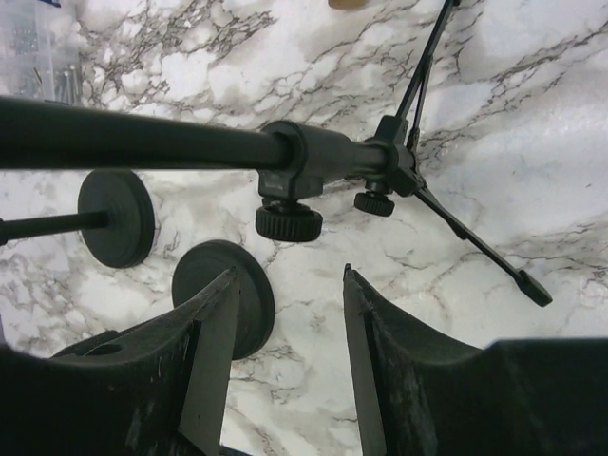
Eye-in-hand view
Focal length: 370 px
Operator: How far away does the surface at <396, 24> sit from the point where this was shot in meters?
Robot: That's 0.238 m.
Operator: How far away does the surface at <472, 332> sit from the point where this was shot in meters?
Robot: That's 0.242 m.
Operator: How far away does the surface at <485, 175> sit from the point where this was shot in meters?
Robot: That's 0.226 m.
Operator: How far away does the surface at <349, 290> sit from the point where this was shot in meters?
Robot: That's 0.128 m.
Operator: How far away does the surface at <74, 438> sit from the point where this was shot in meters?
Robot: That's 0.048 m.
